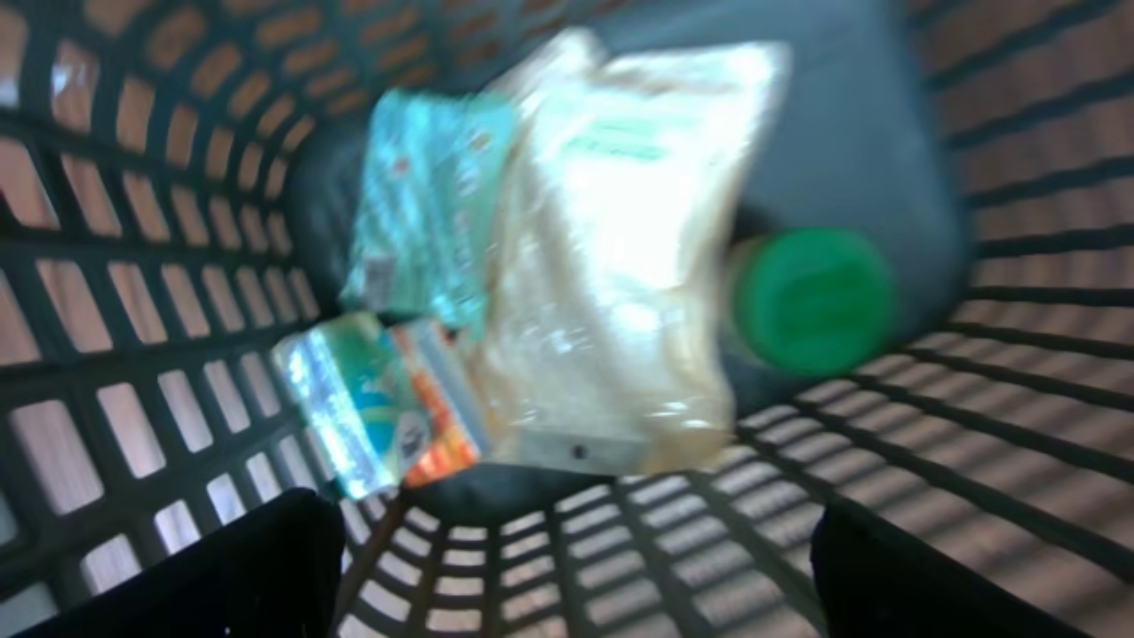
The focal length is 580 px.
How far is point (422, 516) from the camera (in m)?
0.306
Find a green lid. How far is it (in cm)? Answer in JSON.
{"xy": [812, 289], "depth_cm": 24.5}
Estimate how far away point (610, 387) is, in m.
0.296
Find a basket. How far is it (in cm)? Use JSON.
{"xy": [186, 105], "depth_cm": 19.7}
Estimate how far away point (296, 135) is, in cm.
25.8
